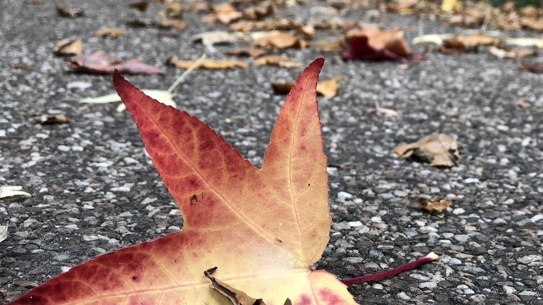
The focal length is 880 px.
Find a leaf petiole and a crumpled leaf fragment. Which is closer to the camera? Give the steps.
Leaf petiole: at (391, 271), depth ≈ 33.1 cm
Crumpled leaf fragment: at (109, 64), depth ≈ 62.0 cm
Depths: 33.1 < 62.0
Closer to the camera: leaf petiole
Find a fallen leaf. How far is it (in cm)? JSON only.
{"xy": [149, 93], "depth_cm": 51.0}
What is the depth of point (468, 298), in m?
0.33
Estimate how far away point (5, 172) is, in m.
0.41
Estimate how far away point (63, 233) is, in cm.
35.6
